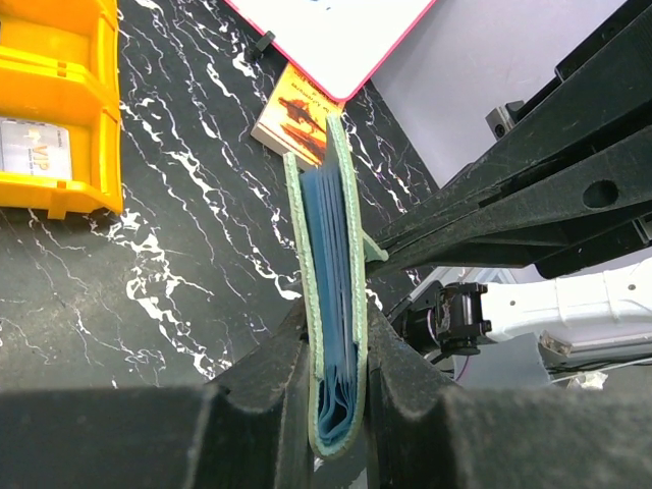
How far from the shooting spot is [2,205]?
421 mm

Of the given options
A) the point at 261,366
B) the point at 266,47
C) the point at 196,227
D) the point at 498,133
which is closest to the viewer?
the point at 261,366

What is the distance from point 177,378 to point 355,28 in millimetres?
526

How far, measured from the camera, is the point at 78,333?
428 mm

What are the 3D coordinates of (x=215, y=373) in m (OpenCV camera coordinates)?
(-0.120, 0.140, 0.484)

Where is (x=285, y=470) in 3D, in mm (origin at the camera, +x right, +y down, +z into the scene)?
(-5, 31, 60)

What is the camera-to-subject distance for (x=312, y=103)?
2.167 ft

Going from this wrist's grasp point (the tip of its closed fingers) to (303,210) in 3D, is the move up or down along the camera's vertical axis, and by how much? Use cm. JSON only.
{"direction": "up", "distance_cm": 2.8}

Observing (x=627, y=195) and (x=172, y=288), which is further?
(x=172, y=288)

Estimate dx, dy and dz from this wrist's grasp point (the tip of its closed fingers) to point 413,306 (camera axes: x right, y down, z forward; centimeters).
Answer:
(12.4, 7.1, 49.3)

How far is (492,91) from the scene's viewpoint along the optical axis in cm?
68.5

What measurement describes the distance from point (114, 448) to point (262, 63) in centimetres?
69.6

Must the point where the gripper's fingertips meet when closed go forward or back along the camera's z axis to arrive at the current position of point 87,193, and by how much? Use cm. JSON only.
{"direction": "forward", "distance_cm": 25.3}

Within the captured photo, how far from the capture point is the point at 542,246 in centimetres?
17.1

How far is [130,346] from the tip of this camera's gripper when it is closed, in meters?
0.369

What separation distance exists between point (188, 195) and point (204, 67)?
0.193m

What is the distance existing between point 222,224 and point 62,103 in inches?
8.00

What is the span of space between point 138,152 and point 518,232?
47.1 cm

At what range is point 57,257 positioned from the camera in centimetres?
43.9

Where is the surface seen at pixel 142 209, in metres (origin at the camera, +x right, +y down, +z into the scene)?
(-0.203, -0.039, 0.498)

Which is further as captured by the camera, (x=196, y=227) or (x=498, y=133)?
(x=196, y=227)

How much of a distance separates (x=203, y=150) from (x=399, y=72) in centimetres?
40.1

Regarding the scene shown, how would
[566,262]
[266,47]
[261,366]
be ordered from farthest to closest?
[266,47]
[566,262]
[261,366]

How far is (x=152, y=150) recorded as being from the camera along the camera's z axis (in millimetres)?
527

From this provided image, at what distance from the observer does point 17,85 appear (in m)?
0.415

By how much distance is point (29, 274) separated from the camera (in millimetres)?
423

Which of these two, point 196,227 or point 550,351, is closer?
point 196,227
